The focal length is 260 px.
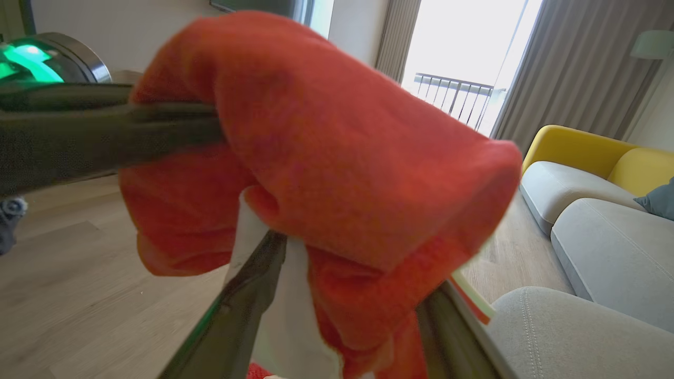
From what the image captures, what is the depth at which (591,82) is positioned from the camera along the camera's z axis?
261.5 centimetres

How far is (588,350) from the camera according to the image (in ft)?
1.105

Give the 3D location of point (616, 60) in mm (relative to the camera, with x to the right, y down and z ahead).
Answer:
(2803, -1297, 2477)

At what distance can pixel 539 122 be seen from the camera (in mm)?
2893

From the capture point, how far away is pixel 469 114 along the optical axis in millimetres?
3302

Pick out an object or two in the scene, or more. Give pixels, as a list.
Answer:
- garment (342, 158)

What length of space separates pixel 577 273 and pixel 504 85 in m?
2.741

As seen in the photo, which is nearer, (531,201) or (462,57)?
(531,201)

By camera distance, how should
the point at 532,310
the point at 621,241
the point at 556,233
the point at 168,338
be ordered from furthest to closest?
the point at 556,233 → the point at 621,241 → the point at 168,338 → the point at 532,310

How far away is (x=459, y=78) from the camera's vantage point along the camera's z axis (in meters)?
3.230

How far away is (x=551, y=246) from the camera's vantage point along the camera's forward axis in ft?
4.545

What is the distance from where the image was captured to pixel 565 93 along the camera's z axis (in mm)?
2735

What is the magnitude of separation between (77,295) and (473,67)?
12.590ft

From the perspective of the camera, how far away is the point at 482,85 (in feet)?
10.343

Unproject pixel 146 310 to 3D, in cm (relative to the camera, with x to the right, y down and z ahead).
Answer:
(-48.6, 30.9, 65.8)

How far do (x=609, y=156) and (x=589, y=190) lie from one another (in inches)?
41.78

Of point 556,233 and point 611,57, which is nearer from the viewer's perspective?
point 556,233

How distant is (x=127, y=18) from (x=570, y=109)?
12.508 feet
